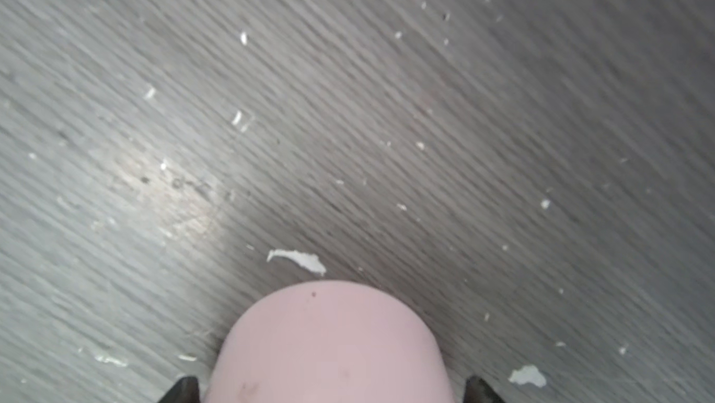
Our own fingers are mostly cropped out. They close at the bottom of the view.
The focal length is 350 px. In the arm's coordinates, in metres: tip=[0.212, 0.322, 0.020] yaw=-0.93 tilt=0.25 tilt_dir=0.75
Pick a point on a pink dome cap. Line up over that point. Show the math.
Pink dome cap: at (331, 333)
Going straight down, the gripper lands at: (339, 372)
Offset right in the image ≈ -0.002 m
Offset up in the image ≈ 0.024 m
Image right, in the arm's axes = (cos(yaw), sin(yaw)) = (cos(-0.93), sin(-0.93)) = (0.598, -0.802)
Image up, in the arm's axes = (-sin(yaw), cos(yaw)) = (0.802, 0.598)
Move = offset right · image right + offset up · image up = -0.002 · (0.598, -0.802) + 0.024 · (0.802, 0.598) = (0.018, 0.016) m
Target = tip + move = (0.212, 0.322) + (0.018, 0.016) = (0.230, 0.338) m
Length of the move = √(0.018² + 0.016²) = 0.024 m
Lined up before the move (within 0.02 m)? 0.024 ≥ 0.02, so no
